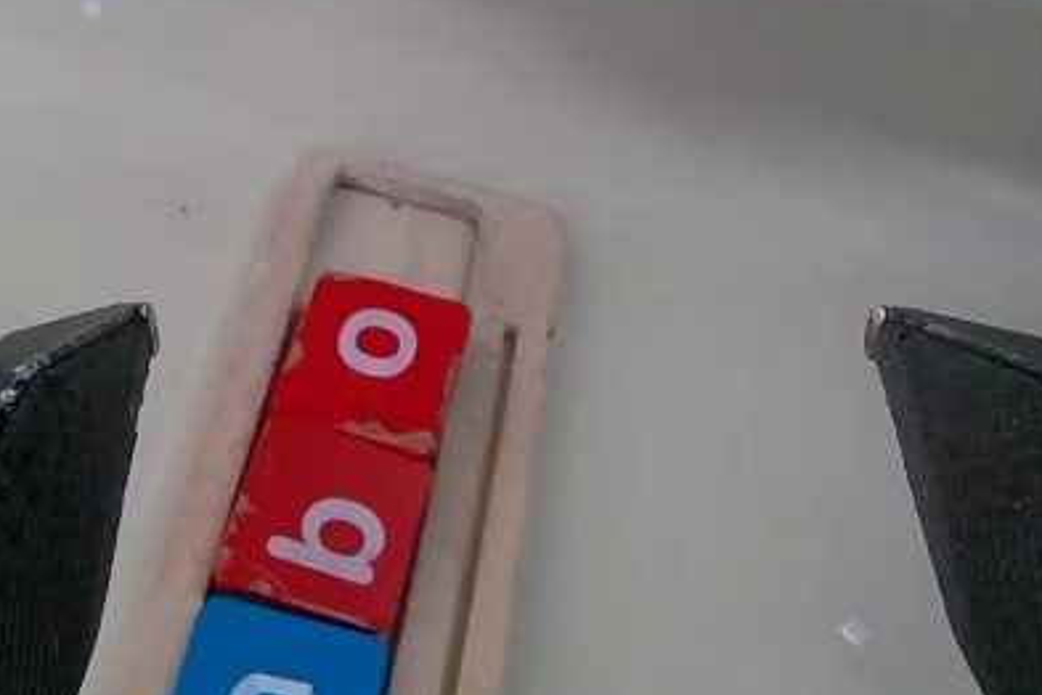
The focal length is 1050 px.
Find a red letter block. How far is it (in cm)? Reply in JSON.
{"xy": [327, 521], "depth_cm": 17.7}
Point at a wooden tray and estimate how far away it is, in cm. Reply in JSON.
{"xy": [361, 216], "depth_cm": 21.4}
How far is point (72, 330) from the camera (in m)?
0.09
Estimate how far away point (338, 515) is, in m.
0.18
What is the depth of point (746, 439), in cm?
20.8
